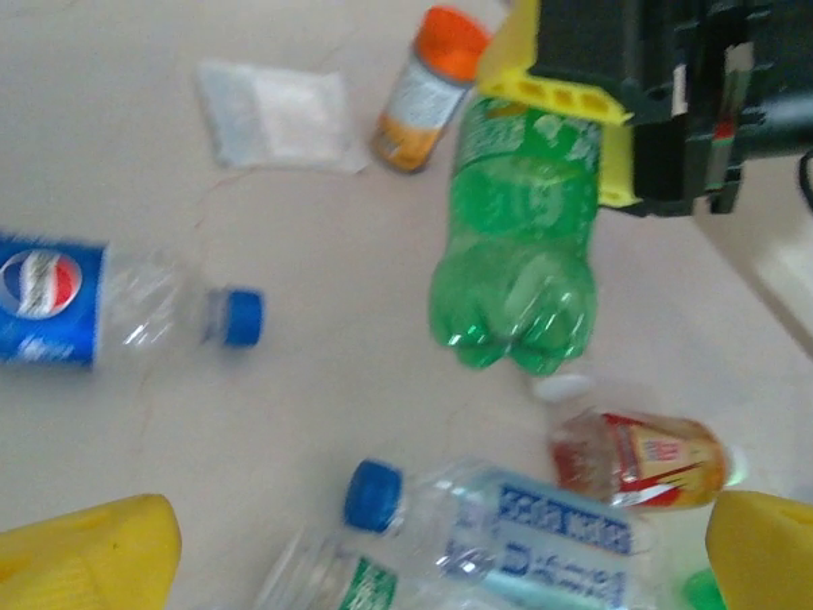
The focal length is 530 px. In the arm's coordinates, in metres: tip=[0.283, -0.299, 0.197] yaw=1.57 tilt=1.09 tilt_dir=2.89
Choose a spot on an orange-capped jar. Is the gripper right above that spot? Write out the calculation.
Orange-capped jar: pixel (429, 88)
Where the gripper would land: (279, 604)
Gap right in the picture ≈ 0.043 m
Gap up in the picture ≈ 0.304 m
Picture right, in the arm's axes = (cos(yaw), sin(yaw)) = (cos(1.57), sin(1.57)) = (0.001, 1.000)
Picture up, in the arm's axes = (-sin(yaw), cos(yaw)) = (-1.000, 0.001)
Move = gap right · picture right + gap up · picture up = 0.043 · (0.001, 1.000) + 0.304 · (-1.000, 0.001) = (-0.304, 0.043) m
Target = tip + move = (0.283, -0.299) + (-0.304, 0.043) = (-0.021, -0.256) m
Length of the move = √((-0.304)² + 0.043²) = 0.307 m
Lined up (within 0.02 m)? 0.307 ≥ 0.02, so no
